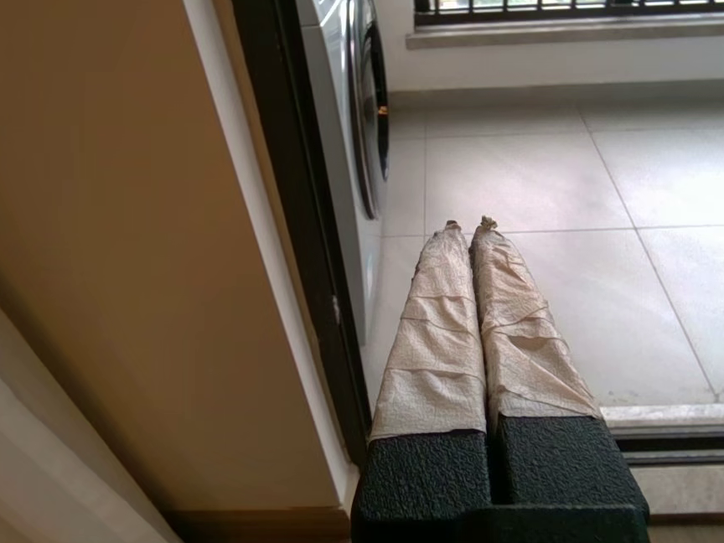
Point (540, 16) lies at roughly 231.8 centimeters from the camera.
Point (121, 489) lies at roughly 98.8 centimeters from the camera.
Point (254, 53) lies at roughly 57.9 centimeters from the camera.
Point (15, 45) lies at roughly 52.8 centimeters from the camera.
